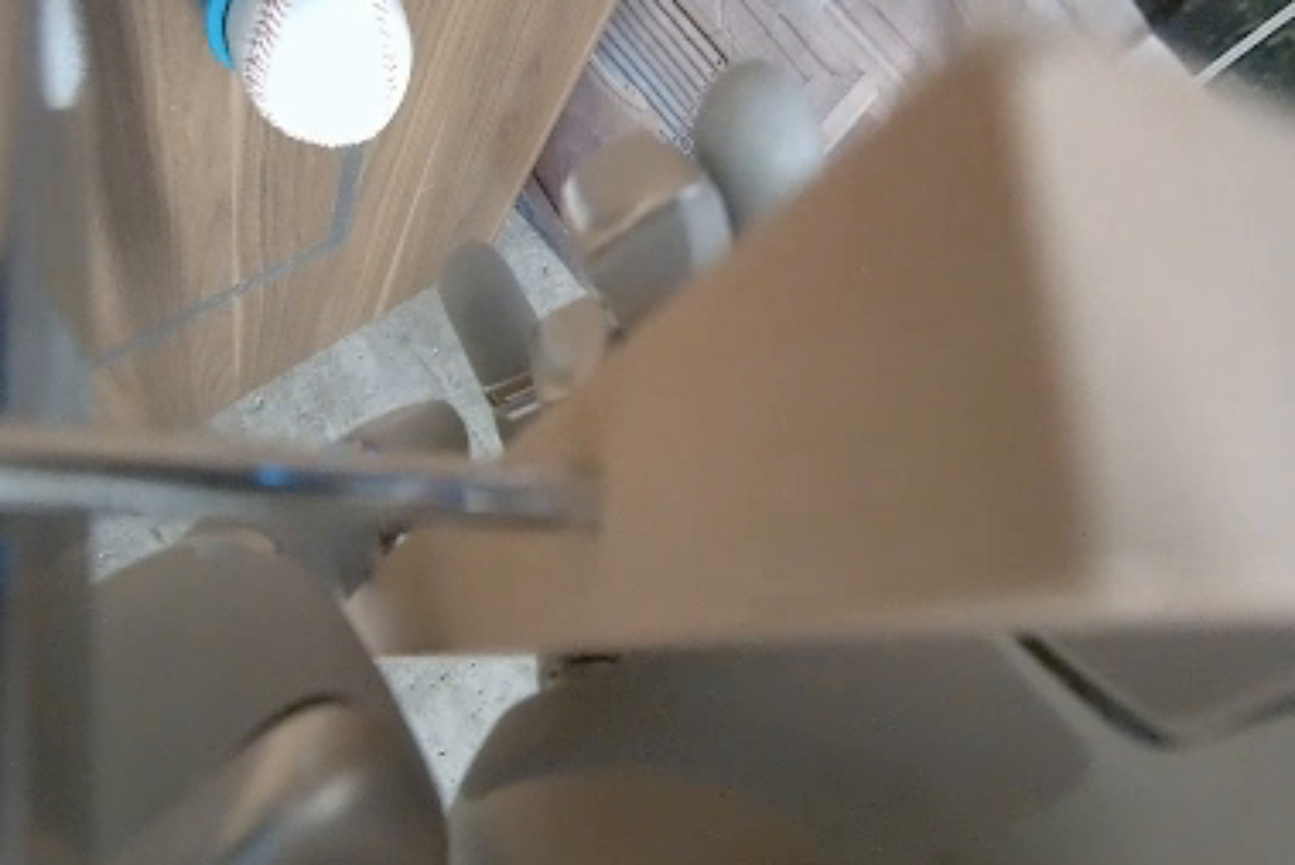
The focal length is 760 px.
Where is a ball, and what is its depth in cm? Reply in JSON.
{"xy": [319, 29], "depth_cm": 28.6}
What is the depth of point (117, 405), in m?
0.604
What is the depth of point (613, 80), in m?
0.718
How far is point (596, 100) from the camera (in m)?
0.735
